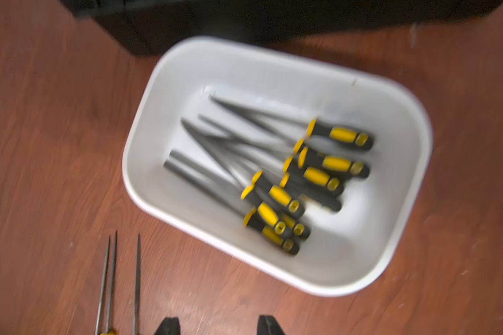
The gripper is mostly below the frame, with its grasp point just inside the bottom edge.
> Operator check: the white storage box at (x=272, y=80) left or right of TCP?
right
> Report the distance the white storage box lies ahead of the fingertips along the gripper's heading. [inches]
7.8
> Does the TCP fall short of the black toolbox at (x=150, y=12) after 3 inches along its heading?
yep
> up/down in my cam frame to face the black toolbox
up
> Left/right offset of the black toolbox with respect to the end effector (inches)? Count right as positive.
-2.5
